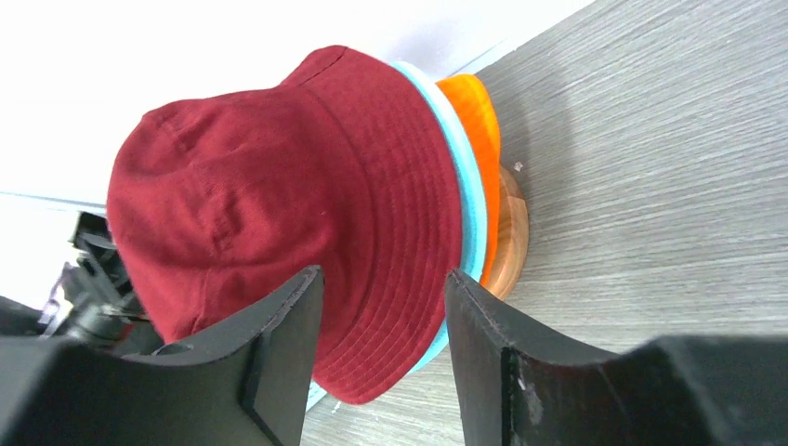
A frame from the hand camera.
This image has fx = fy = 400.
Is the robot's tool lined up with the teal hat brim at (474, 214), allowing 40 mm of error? no
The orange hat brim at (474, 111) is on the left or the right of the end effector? right
